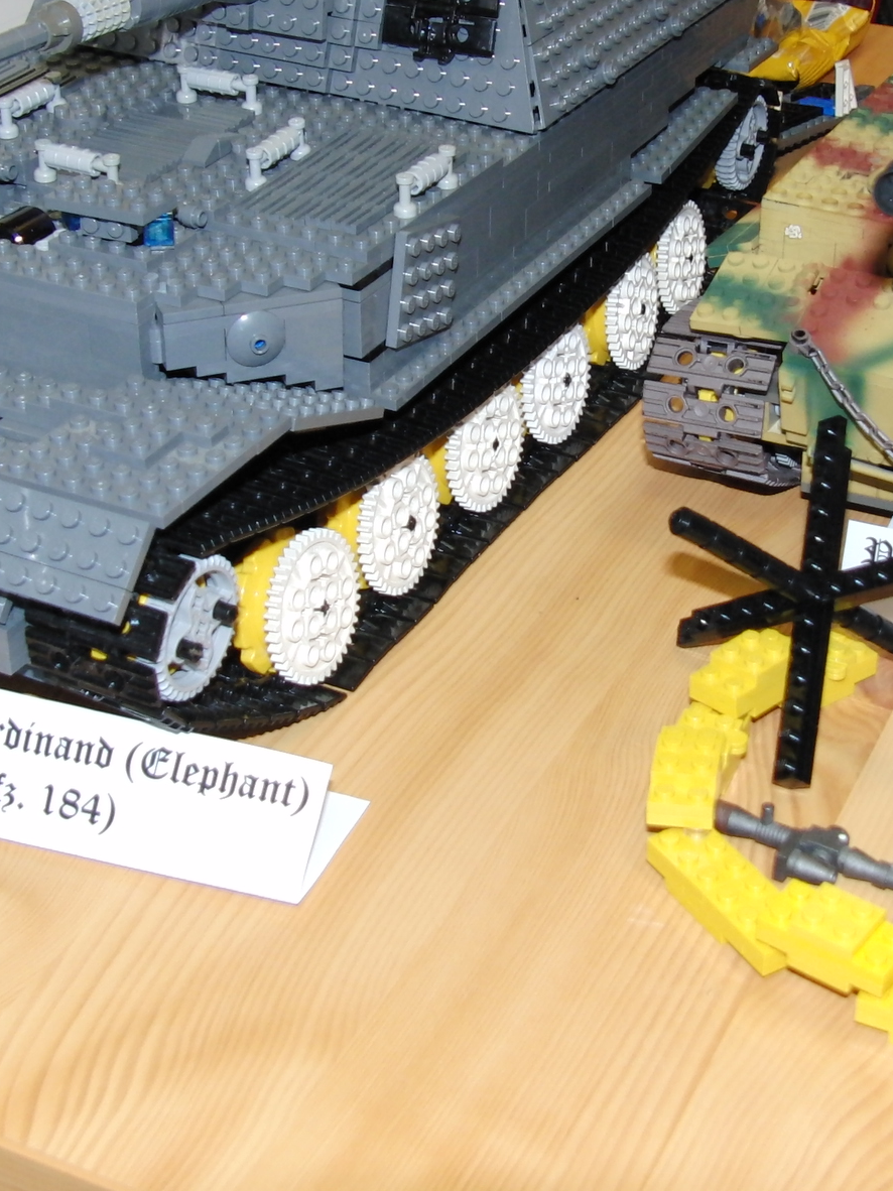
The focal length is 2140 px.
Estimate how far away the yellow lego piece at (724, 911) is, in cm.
51.6
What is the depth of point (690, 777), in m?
0.537
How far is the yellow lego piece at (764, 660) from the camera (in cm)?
58.9
